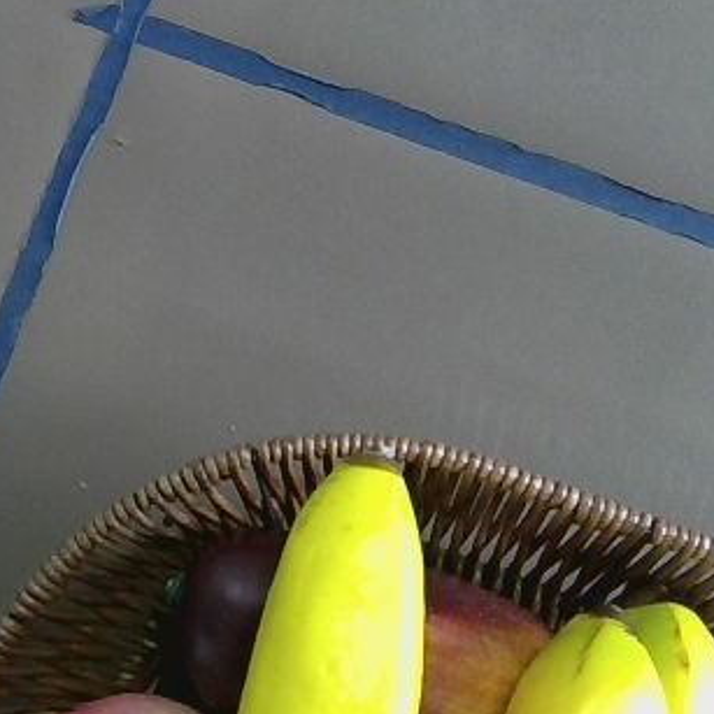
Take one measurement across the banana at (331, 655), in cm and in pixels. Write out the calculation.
True size ≈ 3.8 cm
Endpoints: (254, 645), (420, 668)
Size in the image = √((420 - 254)² + (668 - 645)²) = 168 px
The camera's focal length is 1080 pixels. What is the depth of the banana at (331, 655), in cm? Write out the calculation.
Distance from the camera = focal length · true size / size in the image = 1080 · 3.8 / 168 = 24.4 cm
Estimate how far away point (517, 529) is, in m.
0.30
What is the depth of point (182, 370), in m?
0.34
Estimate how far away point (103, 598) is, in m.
0.31
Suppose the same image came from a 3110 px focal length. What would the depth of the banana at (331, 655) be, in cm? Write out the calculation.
Distance from the camera = focal length · true size / size in the image = 3110 · 3.8 / 168 = 70.3 cm
